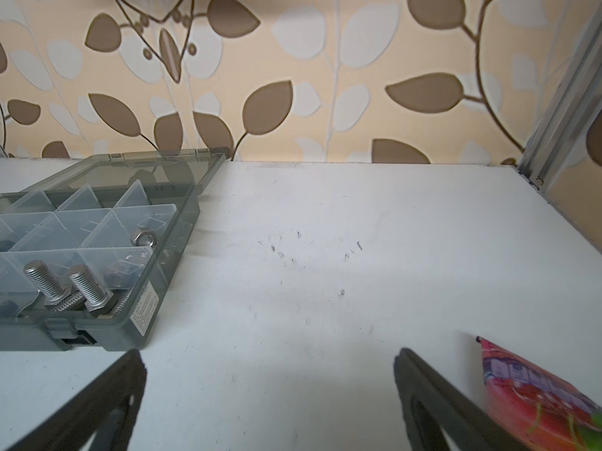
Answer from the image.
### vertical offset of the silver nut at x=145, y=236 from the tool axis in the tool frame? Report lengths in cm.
down: 5.2 centimetres

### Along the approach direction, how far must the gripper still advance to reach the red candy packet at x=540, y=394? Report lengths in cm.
1.8 centimetres

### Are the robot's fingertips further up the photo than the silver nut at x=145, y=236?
no

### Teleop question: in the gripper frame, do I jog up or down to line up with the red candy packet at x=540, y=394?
down

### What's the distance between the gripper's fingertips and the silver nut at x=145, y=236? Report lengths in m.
0.238 metres

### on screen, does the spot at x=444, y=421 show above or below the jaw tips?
below

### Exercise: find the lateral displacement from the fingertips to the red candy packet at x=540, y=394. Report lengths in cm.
right: 14.1 centimetres

